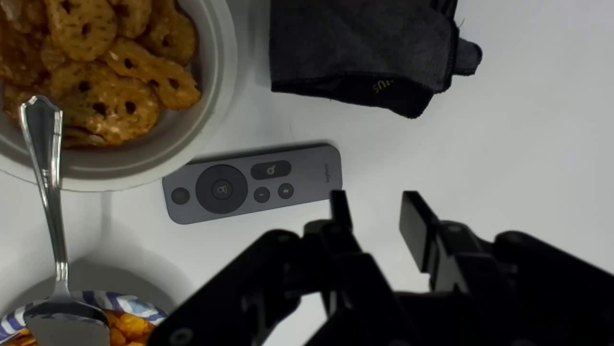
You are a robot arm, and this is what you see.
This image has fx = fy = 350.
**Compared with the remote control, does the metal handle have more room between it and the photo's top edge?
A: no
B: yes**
A

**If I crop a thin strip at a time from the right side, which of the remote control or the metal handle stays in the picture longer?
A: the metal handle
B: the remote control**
A

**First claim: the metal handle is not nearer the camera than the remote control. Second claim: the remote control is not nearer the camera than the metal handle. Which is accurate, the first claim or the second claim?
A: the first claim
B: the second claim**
B

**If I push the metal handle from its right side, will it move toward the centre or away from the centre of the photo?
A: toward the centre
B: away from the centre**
B

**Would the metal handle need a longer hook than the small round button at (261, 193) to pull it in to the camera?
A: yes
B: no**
B

